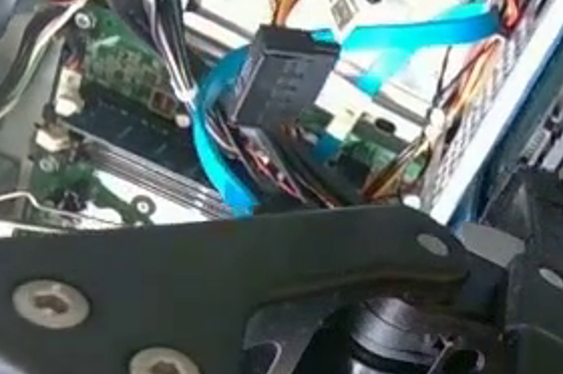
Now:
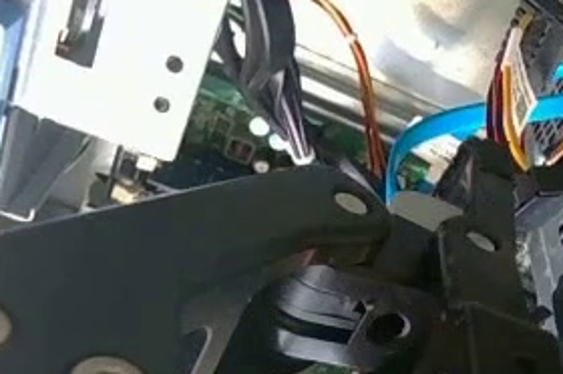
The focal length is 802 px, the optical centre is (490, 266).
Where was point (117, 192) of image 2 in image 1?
[41, 137]
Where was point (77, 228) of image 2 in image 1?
on the gripper
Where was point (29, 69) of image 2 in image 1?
out of view
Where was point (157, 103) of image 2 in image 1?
out of view
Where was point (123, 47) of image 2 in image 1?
out of view
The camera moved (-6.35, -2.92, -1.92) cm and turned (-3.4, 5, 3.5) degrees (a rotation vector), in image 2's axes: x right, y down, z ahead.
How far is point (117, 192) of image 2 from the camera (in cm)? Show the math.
In image 1: (41, 137)
Lens distortion: too large to triangulate
Depth ~ 32.4 cm
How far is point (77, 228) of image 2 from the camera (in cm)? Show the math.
In image 1: it moves with the camera, so can't triangulate
Depth ~ 8.2 cm
